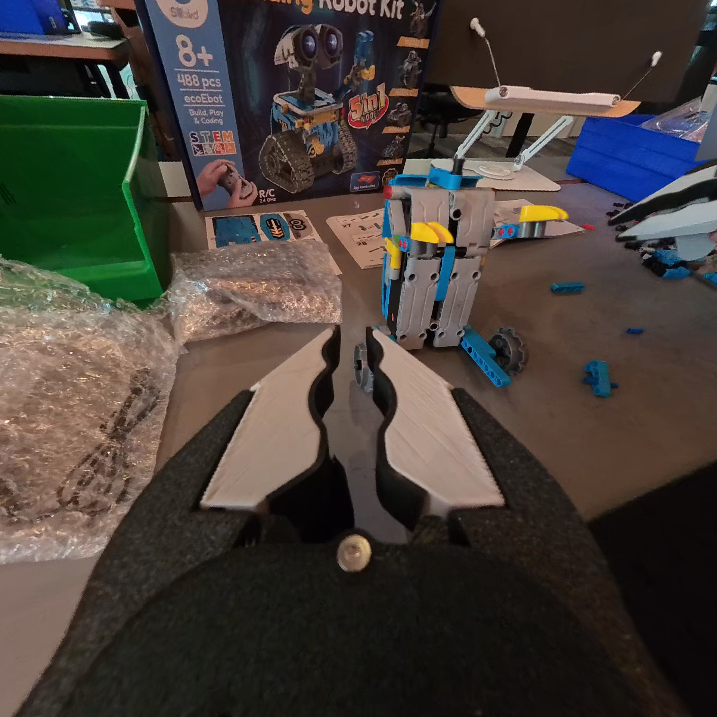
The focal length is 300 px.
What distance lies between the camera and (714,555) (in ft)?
0.492

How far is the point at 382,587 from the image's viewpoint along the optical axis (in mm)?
47

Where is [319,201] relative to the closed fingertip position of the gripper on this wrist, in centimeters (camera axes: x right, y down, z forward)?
(-5.9, -22.4, 30.2)

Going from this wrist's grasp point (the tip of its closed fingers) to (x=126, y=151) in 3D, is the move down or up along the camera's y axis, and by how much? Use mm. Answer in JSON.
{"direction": "up", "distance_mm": 243}

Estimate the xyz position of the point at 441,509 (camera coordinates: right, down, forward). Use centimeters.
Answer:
(1.8, 3.2, 6.4)

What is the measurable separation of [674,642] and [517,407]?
0.428 feet

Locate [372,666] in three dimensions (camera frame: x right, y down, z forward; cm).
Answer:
(0.2, 4.1, 4.0)

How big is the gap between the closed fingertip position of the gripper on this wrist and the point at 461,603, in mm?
120

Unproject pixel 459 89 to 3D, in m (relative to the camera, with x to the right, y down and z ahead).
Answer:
(0.147, -0.392, 0.438)

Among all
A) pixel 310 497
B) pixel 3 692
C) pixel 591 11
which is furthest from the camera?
pixel 591 11

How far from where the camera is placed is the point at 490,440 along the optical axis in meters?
0.077

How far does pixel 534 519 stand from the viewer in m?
0.061

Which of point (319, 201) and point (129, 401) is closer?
point (129, 401)

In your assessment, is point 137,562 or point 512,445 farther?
point 512,445

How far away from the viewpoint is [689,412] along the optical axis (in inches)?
9.29

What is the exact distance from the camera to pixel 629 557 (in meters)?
0.149

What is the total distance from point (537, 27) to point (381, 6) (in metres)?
0.249

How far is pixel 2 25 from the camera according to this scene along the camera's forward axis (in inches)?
46.14

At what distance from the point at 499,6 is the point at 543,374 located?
506 millimetres

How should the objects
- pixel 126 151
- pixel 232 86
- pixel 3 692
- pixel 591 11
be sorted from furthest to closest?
1. pixel 591 11
2. pixel 126 151
3. pixel 232 86
4. pixel 3 692

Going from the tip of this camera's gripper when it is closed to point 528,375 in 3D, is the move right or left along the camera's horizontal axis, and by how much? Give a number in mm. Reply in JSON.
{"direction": "right", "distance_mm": 141}

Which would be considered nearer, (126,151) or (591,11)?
(126,151)

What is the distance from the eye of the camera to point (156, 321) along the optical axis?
0.699 ft

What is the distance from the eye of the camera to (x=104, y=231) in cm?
34.6

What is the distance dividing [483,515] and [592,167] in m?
0.831

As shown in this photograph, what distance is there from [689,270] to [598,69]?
335mm

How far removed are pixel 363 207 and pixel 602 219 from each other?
15.69 inches
